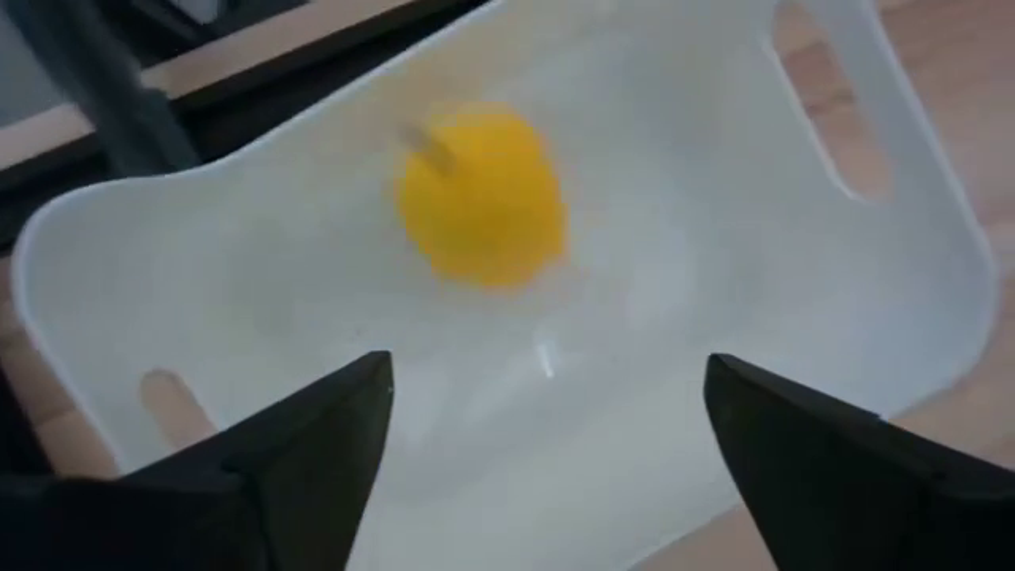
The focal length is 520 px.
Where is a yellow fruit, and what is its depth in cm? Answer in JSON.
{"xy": [481, 205], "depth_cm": 19.1}
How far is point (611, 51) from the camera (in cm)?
19.0
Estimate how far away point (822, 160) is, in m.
0.197
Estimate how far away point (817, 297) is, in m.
0.201
